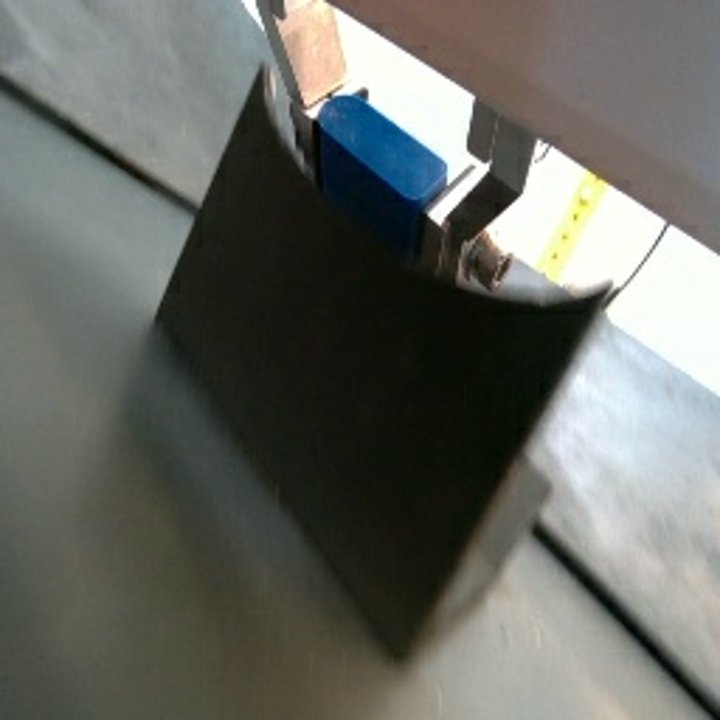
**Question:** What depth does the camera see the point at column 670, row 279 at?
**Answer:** 19 in.

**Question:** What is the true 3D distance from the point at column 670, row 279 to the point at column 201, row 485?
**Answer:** 22 in.

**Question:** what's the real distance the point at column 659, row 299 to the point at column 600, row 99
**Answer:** 20 in.

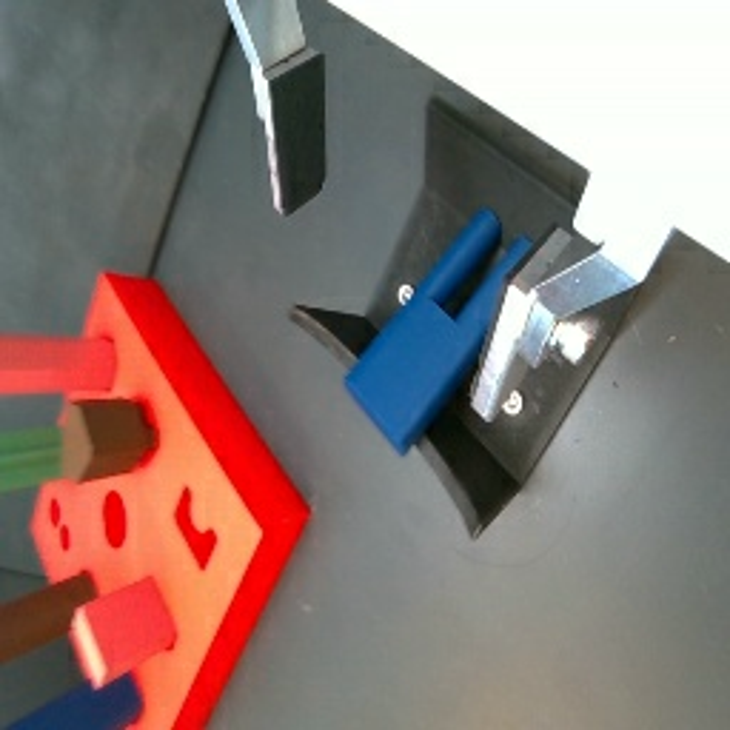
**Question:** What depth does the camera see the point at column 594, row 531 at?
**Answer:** 9 in.

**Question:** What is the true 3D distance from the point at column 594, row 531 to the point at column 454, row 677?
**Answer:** 4 in.

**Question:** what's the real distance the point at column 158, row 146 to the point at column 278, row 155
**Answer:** 11 in.

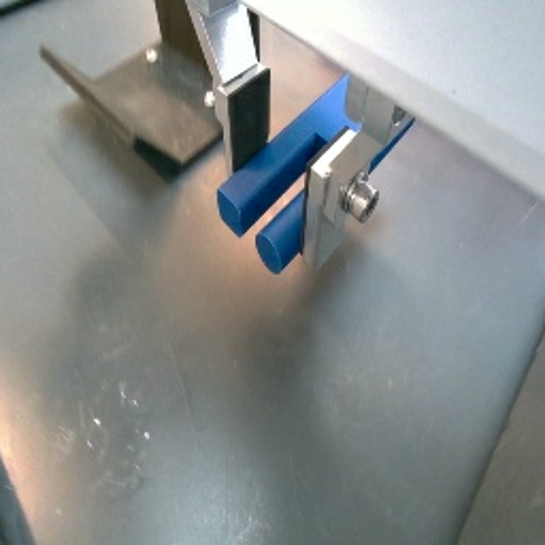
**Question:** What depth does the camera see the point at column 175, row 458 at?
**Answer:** 6 in.

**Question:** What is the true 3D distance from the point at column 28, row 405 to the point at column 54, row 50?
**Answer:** 11 in.

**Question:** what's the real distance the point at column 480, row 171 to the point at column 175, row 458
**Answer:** 9 in.

